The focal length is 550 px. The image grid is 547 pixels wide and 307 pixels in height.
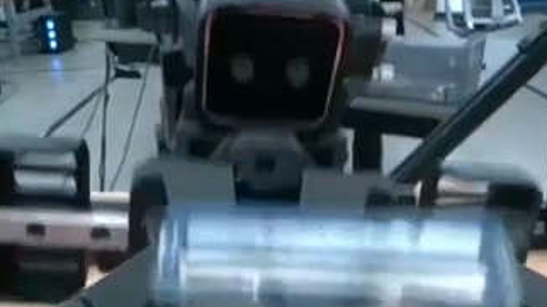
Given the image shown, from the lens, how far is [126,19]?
3.745ft

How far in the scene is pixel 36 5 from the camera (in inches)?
216.71

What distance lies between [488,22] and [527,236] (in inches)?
164.23

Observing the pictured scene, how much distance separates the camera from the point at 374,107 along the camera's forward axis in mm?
823

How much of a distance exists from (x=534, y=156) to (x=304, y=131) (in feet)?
9.818

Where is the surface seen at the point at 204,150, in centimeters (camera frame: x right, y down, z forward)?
(-2.3, -0.1, 18.6)

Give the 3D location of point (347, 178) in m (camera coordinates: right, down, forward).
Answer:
(0.022, 0.007, 0.163)

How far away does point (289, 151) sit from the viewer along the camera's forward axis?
18.1cm

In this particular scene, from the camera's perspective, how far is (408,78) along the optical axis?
839 mm

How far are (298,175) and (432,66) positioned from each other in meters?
0.694

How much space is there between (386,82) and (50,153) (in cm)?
73.7

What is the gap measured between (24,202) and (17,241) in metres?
0.013

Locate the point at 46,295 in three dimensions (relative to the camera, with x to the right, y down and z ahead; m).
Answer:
(-0.075, 0.047, 0.179)

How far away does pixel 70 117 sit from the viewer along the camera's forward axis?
3.850 meters

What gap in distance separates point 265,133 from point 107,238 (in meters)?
0.062

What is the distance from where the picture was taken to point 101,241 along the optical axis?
177 mm

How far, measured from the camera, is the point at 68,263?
0.184 metres

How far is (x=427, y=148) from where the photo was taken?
0.511 m
